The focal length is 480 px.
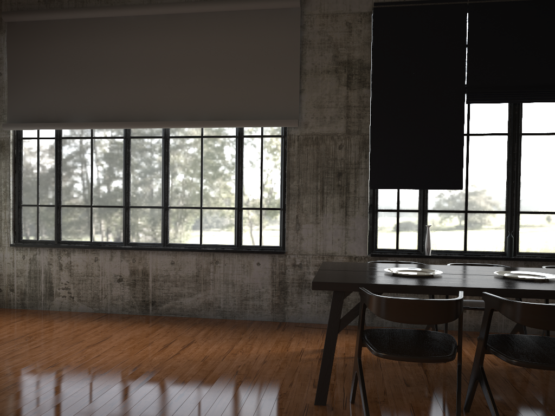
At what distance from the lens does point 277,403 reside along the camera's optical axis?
390cm

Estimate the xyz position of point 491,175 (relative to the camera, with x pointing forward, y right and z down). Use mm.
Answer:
(6426, 2867, -646)

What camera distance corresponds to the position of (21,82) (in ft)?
23.9

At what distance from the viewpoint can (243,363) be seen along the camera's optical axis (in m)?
4.91

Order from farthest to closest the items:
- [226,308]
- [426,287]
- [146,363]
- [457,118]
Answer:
[226,308] → [457,118] → [146,363] → [426,287]

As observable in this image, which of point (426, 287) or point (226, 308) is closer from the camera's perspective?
point (426, 287)

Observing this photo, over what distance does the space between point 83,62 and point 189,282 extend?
11.9 ft

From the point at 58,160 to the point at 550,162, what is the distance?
7.01m

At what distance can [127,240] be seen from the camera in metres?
7.20

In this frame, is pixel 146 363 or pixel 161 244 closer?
pixel 146 363

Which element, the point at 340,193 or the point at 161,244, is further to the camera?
the point at 161,244

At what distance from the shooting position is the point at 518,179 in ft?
20.8

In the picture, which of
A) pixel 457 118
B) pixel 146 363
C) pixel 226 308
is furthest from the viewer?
pixel 226 308

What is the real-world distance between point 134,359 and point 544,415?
378 cm

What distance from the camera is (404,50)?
648cm

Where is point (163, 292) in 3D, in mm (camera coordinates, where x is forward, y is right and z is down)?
(7045, -1665, 1009)

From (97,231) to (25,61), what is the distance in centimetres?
277

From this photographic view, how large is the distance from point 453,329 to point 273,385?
3.21 m

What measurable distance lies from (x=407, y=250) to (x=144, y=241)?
381 cm

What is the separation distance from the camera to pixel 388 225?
6640 millimetres

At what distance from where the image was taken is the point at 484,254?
6441mm

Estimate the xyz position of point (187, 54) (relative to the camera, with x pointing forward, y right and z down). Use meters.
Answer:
(6.87, -1.28, -2.42)

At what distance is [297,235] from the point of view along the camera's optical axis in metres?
6.73
